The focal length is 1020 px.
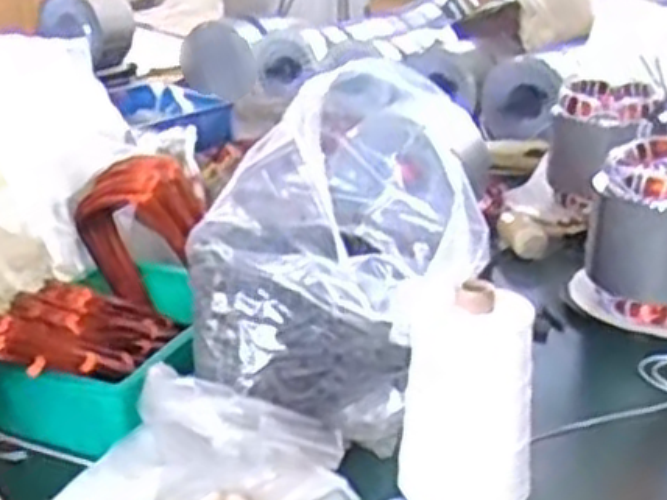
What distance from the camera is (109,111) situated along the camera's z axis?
4.258 ft

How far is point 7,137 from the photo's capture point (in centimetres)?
116.3

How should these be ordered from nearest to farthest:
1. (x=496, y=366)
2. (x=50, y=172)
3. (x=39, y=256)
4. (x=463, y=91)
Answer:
1. (x=496, y=366)
2. (x=39, y=256)
3. (x=50, y=172)
4. (x=463, y=91)

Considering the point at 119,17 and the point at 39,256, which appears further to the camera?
the point at 119,17

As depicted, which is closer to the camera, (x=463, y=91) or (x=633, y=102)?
(x=633, y=102)

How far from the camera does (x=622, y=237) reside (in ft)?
3.601

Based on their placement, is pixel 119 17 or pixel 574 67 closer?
pixel 574 67

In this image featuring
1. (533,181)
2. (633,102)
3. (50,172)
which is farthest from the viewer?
(533,181)

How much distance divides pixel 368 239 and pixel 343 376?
162 mm

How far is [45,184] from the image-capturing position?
1.107m

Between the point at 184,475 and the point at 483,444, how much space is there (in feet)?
0.740

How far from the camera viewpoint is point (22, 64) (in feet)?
4.041

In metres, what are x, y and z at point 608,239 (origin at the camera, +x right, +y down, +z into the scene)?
(0.300, -0.012, 1.113)

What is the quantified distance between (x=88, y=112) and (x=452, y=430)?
69.6 cm

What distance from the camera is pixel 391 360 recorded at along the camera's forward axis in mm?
826

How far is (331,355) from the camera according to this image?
31.32 inches

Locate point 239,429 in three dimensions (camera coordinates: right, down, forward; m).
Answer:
(-0.069, 0.132, 0.746)

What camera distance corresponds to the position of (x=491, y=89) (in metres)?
1.832

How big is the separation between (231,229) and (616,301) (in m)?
0.483

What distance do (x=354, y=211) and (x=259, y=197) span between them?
126mm

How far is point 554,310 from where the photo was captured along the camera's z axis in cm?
114.1

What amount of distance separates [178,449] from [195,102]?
1.075 m

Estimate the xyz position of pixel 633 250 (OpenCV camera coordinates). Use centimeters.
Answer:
(32.3, 0.0, 109.5)
